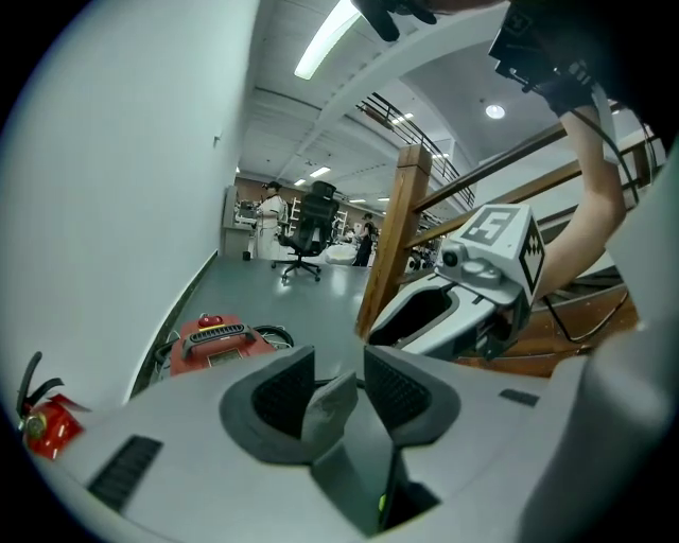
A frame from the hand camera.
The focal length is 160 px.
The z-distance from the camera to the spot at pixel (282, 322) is 1069 millimetres.
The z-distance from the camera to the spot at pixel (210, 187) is 1235 millimetres.
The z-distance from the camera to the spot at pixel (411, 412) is 65 millimetres.
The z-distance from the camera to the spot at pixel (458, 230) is 160 millimetres.
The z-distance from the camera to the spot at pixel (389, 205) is 902 millimetres.
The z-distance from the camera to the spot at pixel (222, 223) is 2019 millimetres.
